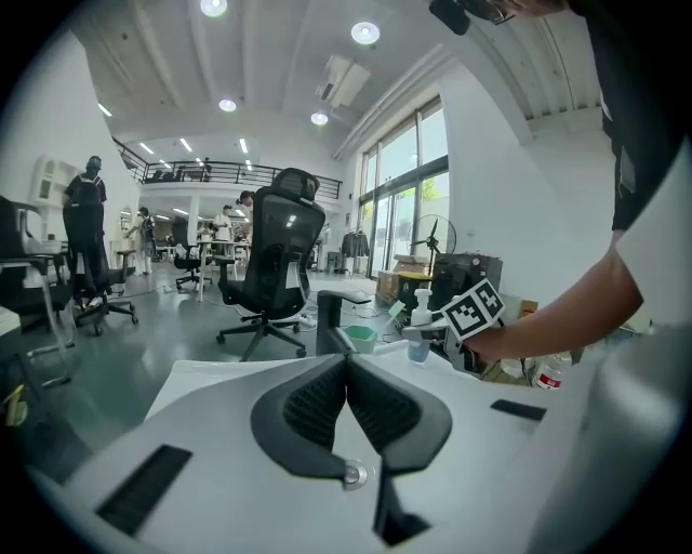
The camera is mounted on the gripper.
In terms of distance from the camera, by what margin does the spot at (296, 146) exceed the spot at (277, 298)? Use a full sentence. The distance from the camera to the spot at (296, 146) minus the distance to the spot at (277, 298) comes out to 4.41 meters.
Which one is more distant from the lens: the spot at (487, 246) or the spot at (342, 156)? Use a full sentence. Between the spot at (342, 156) and the spot at (487, 246), the one that lies farther from the camera is the spot at (342, 156).
How far does the spot at (367, 245) lie from the point of view of this shot? Use a full sentence. The camera is separated from the spot at (367, 245) by 5.30 meters.
Are the camera and the spot at (327, 205) less than 2.7 meters apart? Reply YES or NO. NO.
For this image, determine the depth of the spot at (453, 344). Use a full sentence. Relative to the camera, the spot at (453, 344) sits at a depth of 0.24 meters.
